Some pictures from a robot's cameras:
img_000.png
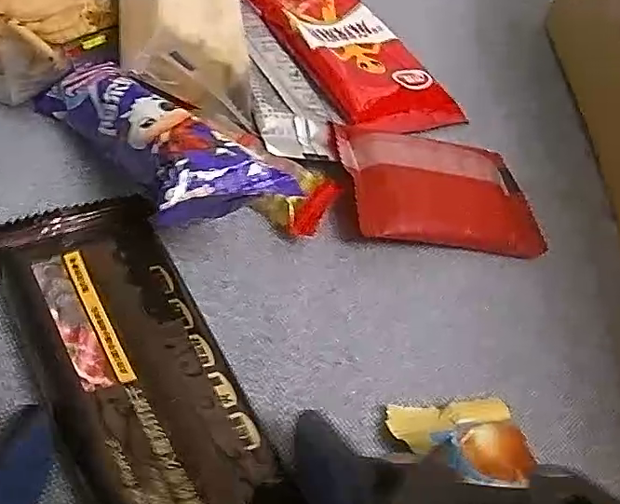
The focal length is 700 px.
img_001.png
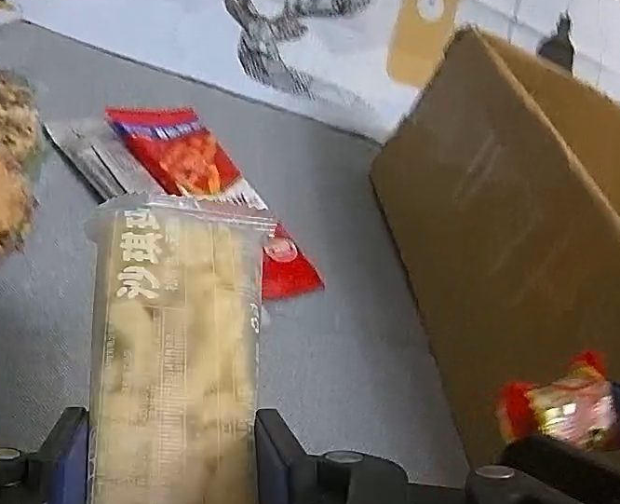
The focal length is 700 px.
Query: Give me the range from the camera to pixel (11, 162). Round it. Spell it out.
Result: twenty-nine centimetres
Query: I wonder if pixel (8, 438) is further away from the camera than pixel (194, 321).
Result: yes
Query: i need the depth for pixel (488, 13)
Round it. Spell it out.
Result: sixty-six centimetres
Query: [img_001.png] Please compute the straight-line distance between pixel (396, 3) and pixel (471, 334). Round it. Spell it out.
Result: thirty-eight centimetres
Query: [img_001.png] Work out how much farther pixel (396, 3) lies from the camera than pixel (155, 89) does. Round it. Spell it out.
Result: eighteen centimetres
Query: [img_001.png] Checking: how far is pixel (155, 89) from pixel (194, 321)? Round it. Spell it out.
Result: thirty-two centimetres
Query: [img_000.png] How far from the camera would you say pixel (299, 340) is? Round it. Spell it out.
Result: twenty centimetres
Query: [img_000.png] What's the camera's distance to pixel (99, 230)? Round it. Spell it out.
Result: eighteen centimetres
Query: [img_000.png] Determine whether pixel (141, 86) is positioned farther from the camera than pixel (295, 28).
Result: no
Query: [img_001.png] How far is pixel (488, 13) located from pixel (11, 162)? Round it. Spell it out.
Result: fifty-three centimetres
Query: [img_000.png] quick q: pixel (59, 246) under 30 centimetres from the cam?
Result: yes
